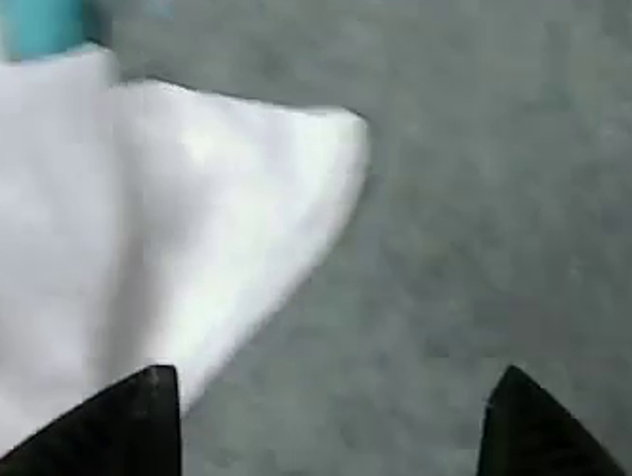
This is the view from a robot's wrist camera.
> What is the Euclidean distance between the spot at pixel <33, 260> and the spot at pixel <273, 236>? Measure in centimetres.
I get 7.8 cm.
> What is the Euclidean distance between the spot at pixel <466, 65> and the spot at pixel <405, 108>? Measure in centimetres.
I get 2.7 cm.
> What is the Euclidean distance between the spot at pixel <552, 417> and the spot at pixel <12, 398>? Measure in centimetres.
I get 19.0 cm.
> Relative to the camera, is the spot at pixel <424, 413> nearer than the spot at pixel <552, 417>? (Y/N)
N
